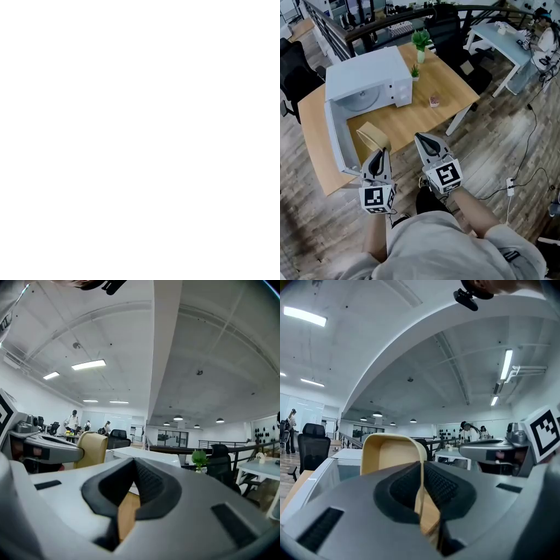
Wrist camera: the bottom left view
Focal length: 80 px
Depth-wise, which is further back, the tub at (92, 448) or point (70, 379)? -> Point (70, 379).
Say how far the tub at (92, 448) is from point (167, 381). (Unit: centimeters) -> 391.8cm.
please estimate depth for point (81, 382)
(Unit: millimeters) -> 4136mm.
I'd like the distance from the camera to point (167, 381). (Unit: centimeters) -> 339.3cm.
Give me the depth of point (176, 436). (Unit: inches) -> 267.6in.
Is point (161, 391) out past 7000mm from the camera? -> No.
